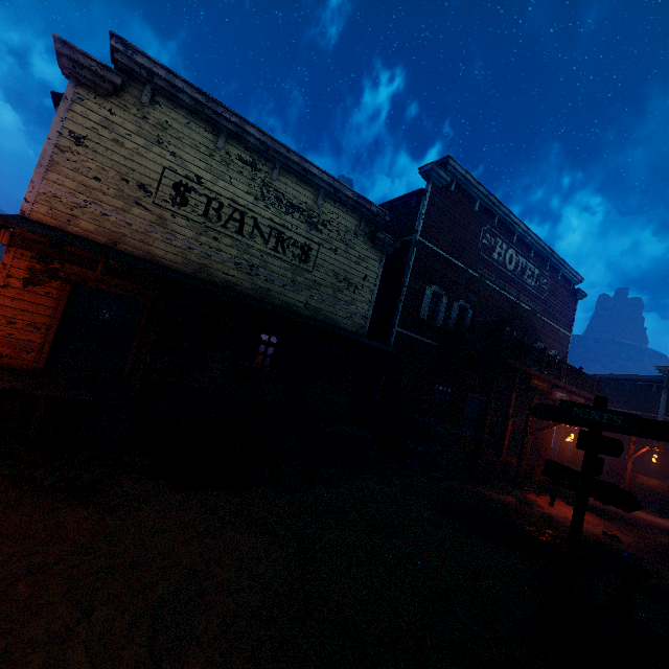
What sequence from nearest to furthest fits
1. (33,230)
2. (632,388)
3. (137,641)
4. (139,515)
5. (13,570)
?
(137,641) < (13,570) < (139,515) < (33,230) < (632,388)

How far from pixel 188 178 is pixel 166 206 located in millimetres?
1005

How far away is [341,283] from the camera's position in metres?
12.0

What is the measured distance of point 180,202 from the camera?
898 centimetres

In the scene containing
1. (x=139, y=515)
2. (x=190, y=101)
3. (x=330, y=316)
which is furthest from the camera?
(x=330, y=316)

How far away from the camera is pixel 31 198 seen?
24.0 ft

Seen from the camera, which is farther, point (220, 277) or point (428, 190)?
point (428, 190)

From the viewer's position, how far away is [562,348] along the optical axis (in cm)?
2230

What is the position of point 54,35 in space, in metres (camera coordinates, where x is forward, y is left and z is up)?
(7.11, 5.94, 6.37)

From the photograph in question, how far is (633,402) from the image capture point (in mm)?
22594

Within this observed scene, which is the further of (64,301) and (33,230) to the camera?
(64,301)

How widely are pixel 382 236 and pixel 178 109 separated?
733 cm

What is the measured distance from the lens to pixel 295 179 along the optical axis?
10.8m

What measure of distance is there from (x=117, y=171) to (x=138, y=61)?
104 inches

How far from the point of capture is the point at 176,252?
354 inches

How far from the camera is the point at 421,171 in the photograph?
1441cm

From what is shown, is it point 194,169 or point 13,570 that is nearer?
point 13,570

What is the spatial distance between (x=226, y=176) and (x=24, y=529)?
29.2 ft

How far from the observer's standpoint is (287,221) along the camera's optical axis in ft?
35.2

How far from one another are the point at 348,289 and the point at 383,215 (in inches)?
121

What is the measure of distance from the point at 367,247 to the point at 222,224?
211 inches

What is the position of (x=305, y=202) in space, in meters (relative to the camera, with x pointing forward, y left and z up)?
(11.03, 0.95, 4.36)

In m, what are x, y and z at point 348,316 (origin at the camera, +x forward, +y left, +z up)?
(12.28, -0.52, 0.67)
